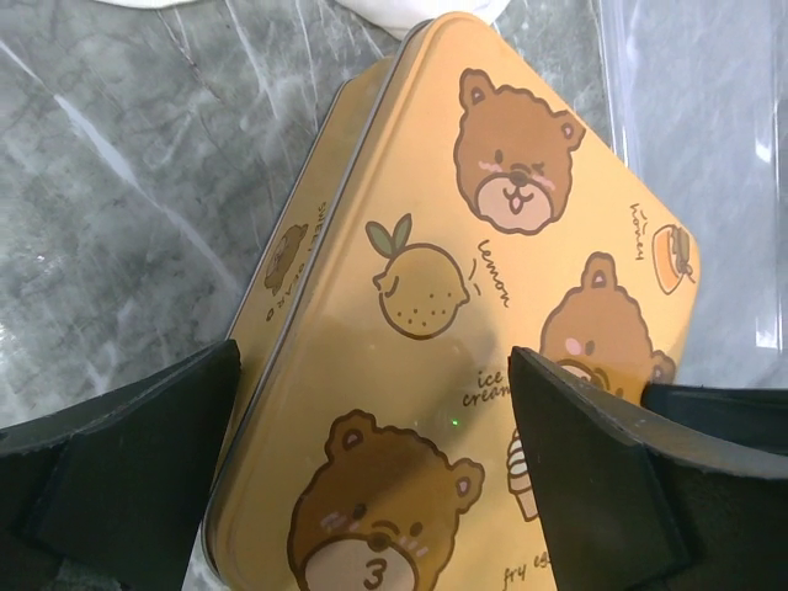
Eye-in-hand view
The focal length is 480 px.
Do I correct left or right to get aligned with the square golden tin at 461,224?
Right.
